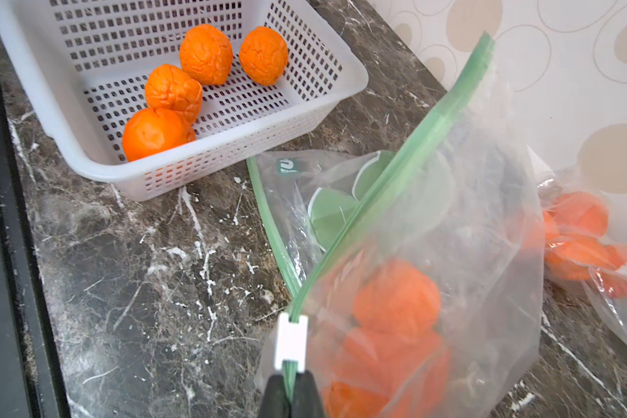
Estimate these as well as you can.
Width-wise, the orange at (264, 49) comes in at 6.7cm.
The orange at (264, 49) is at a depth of 44.0cm.
